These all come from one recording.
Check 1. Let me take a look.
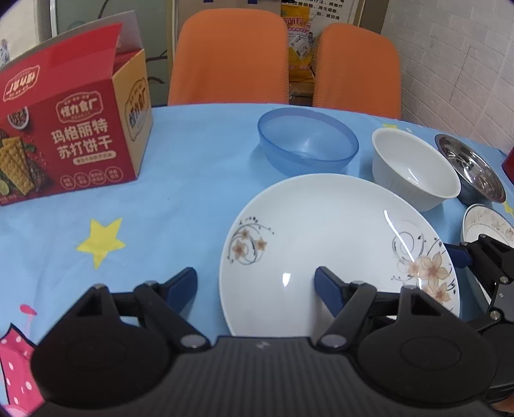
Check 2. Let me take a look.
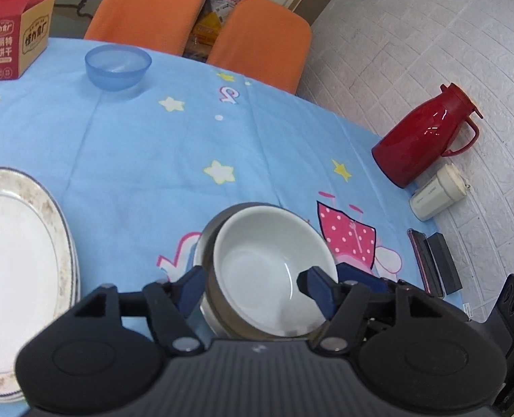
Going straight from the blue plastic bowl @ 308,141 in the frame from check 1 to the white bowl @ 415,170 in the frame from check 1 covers 13.8 cm.
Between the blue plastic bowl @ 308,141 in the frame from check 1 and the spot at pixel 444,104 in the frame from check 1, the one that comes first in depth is the blue plastic bowl @ 308,141 in the frame from check 1.
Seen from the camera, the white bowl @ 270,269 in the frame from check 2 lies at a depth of 22.1 cm.
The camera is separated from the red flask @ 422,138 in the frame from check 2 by 46.5 cm.
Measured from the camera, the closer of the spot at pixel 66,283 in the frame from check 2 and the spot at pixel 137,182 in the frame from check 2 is the spot at pixel 66,283 in the frame from check 2.
